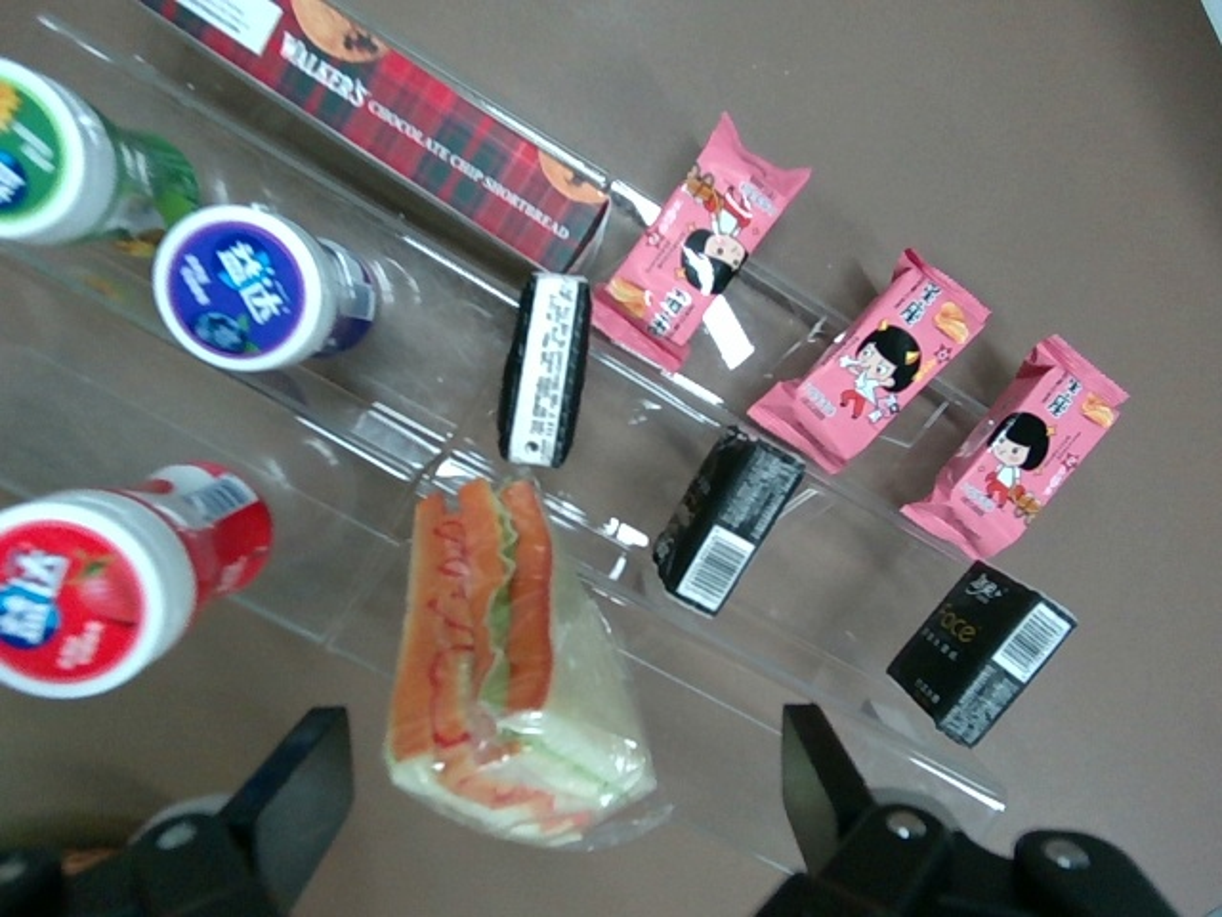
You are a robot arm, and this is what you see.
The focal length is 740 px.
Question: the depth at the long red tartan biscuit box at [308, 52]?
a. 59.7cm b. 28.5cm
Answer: b

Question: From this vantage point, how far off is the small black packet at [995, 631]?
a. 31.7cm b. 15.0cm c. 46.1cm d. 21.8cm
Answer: a

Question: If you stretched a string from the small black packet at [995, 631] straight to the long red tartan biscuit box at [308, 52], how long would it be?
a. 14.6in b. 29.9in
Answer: a

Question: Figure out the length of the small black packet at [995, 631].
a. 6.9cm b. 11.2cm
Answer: a

